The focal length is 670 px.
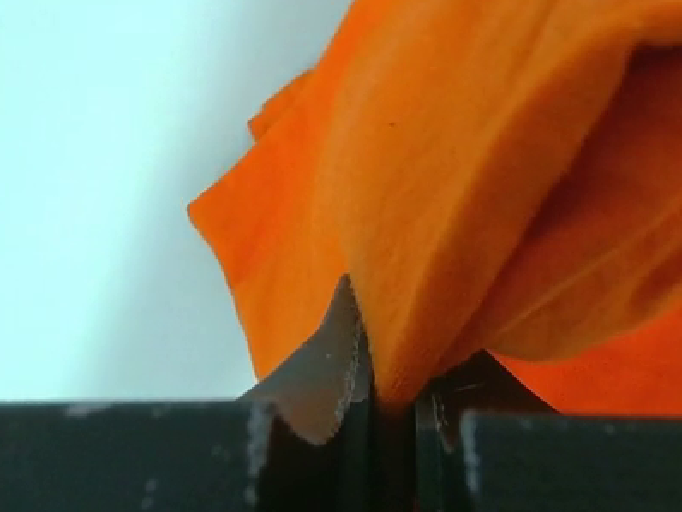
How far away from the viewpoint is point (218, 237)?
32.2 centimetres

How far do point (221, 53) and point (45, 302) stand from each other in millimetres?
146

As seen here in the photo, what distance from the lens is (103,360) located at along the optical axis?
0.344 m

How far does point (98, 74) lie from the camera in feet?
1.074

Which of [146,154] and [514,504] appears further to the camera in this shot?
[146,154]

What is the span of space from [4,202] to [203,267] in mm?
97

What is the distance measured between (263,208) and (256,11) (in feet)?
0.319

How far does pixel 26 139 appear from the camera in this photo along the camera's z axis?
0.330 m

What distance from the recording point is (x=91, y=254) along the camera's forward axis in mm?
338

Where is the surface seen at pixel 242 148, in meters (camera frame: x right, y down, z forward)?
(-0.046, -0.052, 0.333)

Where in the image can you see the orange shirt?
[526,139]

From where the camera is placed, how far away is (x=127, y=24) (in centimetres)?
32.5

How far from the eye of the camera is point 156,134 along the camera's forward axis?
33.1cm

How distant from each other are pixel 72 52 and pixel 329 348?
27.8 cm

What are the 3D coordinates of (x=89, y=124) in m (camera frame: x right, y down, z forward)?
(-0.118, -0.063, 0.330)

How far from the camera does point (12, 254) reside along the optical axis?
1.106 ft

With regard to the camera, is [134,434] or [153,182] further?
[153,182]

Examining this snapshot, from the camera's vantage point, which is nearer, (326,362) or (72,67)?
(326,362)
